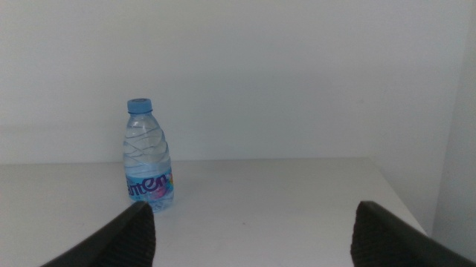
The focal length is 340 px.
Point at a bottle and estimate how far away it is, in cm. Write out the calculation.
Pixel: (147, 167)
Edges: (138, 98), (154, 211)
Size in pixels = sqrt((154 - 138)^2 + (211 - 98)^2) = 114 px
Physical size ≈ 16.3 cm
Distance from the camera = focal length * physical size / size in pixels = 340 * 16.3 / 114 = 48.6 cm
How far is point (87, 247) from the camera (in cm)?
8.4
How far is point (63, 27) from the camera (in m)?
0.592
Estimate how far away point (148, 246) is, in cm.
11.0
